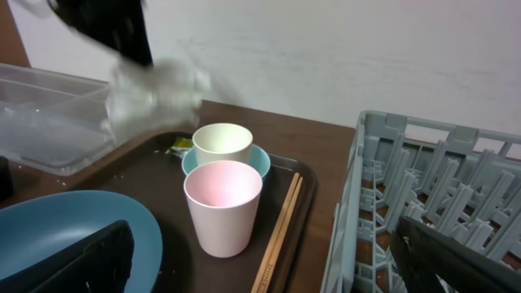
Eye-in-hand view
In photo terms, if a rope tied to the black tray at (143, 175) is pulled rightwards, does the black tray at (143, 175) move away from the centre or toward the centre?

Toward the centre

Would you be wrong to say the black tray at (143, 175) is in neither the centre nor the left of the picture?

Yes

